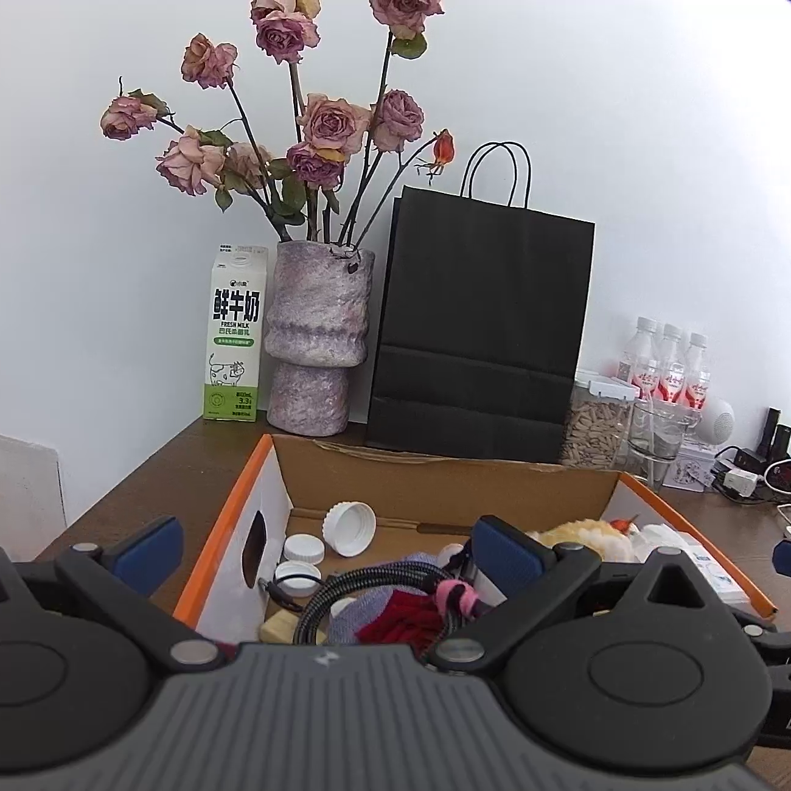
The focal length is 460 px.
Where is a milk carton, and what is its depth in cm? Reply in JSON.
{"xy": [239, 273], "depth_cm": 55.9}
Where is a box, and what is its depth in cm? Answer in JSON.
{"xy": [428, 501], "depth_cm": 37.5}
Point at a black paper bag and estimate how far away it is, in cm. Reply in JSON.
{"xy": [485, 292], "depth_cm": 52.0}
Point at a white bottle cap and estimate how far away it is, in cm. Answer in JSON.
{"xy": [350, 522], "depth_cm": 33.2}
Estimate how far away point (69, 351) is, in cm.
71.9
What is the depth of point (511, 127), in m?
0.54
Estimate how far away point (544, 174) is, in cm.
55.7
